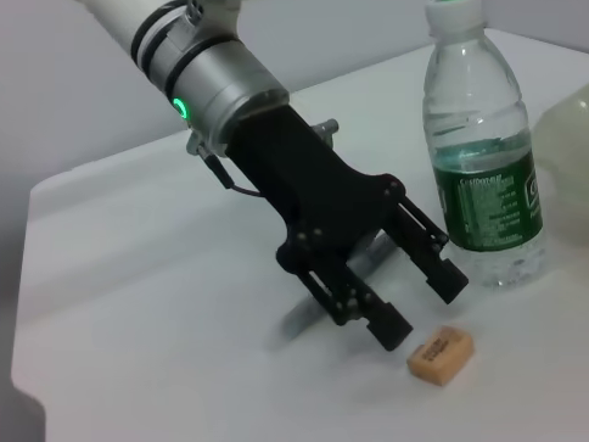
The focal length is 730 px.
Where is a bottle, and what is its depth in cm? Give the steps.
Position in the image: (475, 113)
Opposite edges: (429, 149), (528, 129)
Size in pixels = sqrt((528 - 429)^2 + (149 - 129)^2) = 101 px
True size ≈ 5.7 cm
Distance = focal length * true size / size in pixels = 730 * 5.7 / 101 = 41.2 cm
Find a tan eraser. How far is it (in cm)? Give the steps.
Position in the image: (437, 362)
Opposite edges: (420, 377), (464, 333)
Size in pixels = sqrt((464 - 420)^2 + (377 - 333)^2) = 62 px
True size ≈ 3.5 cm
Distance = focal length * true size / size in pixels = 730 * 3.5 / 62 = 41.2 cm
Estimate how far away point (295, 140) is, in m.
0.407
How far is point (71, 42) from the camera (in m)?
0.828
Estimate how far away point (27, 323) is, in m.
0.555
